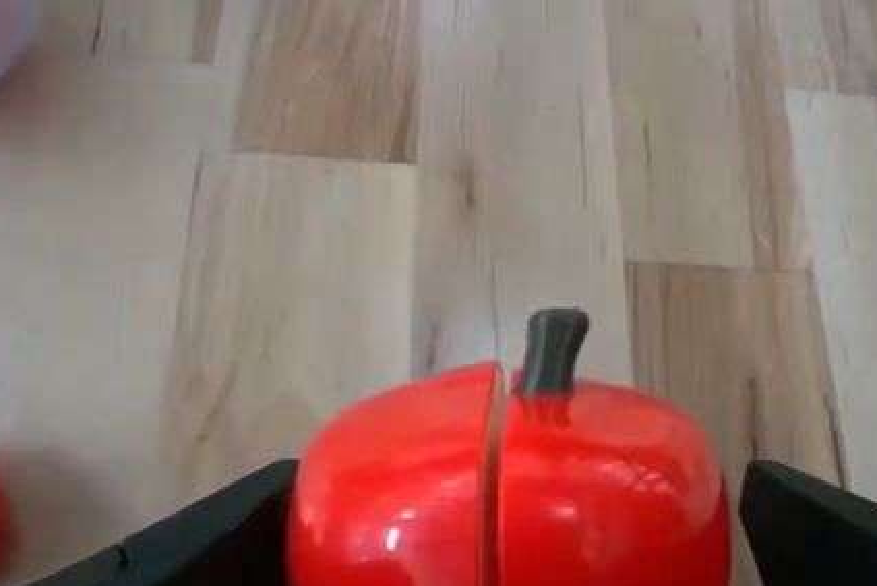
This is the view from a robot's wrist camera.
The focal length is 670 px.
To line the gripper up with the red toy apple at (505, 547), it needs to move 0.7 centimetres to the left.
